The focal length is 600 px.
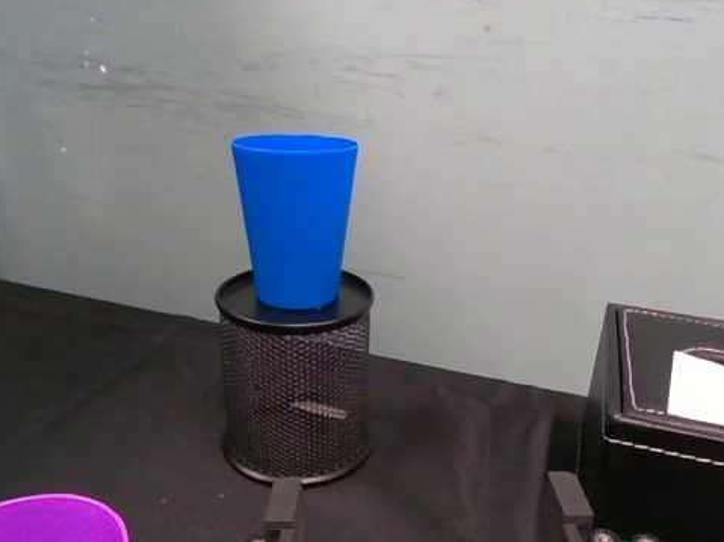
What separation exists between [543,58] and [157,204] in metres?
0.54

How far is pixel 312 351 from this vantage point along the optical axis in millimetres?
287

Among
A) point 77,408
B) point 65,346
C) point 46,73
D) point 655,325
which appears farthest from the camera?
point 46,73

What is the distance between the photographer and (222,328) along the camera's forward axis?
307mm

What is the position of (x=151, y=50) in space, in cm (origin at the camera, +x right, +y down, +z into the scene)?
(-26.5, -27.8, 77.2)

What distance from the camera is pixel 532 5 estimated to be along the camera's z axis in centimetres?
61.6

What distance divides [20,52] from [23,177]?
17.9 centimetres

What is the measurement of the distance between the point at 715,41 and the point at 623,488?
0.52 metres

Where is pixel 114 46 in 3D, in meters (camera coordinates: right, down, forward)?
(-0.318, -0.289, 0.787)

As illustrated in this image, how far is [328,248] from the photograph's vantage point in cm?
29.6

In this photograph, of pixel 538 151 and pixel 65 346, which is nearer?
pixel 65 346

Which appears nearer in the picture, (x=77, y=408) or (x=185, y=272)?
(x=77, y=408)

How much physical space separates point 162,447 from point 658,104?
56.5cm

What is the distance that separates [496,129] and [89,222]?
603 mm

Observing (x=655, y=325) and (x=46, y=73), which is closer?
(x=655, y=325)

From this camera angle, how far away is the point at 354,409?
1.051 feet

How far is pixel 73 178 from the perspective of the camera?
0.88 meters

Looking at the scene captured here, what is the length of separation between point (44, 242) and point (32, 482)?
0.71m

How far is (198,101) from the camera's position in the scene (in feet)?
2.54

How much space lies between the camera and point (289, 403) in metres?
0.30

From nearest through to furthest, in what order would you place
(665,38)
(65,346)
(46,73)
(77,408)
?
1. (77,408)
2. (65,346)
3. (665,38)
4. (46,73)

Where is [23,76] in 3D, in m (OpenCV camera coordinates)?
(-0.469, -0.270, 0.848)

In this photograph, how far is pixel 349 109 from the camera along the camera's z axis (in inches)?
28.10
